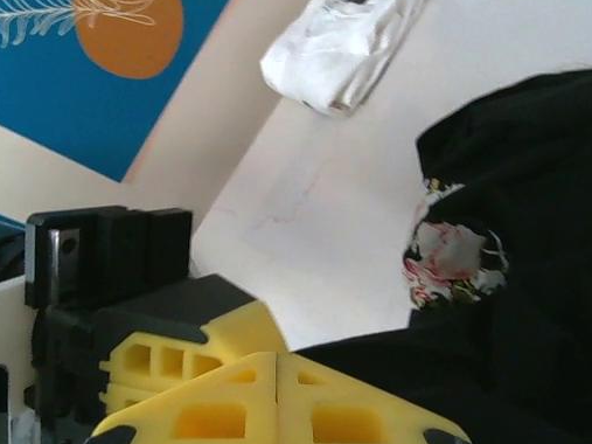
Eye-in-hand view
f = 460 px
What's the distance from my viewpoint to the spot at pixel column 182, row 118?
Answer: approximately 72.9 cm
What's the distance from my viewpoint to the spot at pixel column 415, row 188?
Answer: approximately 44.4 cm
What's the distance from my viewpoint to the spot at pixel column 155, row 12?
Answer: approximately 65.3 cm
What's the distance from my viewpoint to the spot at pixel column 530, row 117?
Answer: approximately 32.6 cm
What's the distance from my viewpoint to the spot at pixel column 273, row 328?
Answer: approximately 16.2 cm
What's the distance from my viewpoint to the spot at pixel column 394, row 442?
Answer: approximately 6.2 cm
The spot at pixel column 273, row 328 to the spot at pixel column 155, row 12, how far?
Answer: approximately 63.2 cm
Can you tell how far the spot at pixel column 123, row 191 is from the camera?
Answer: approximately 72.8 cm
